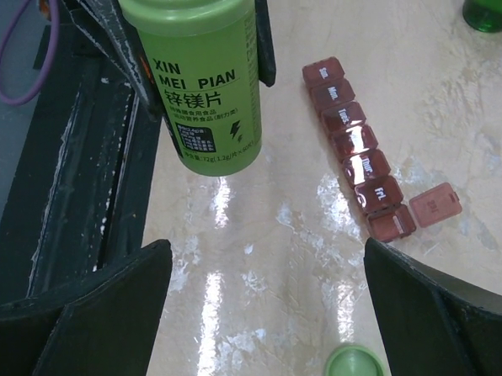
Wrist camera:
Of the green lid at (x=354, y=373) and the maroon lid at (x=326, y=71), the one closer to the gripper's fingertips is the green lid.
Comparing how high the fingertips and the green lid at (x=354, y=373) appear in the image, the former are higher.
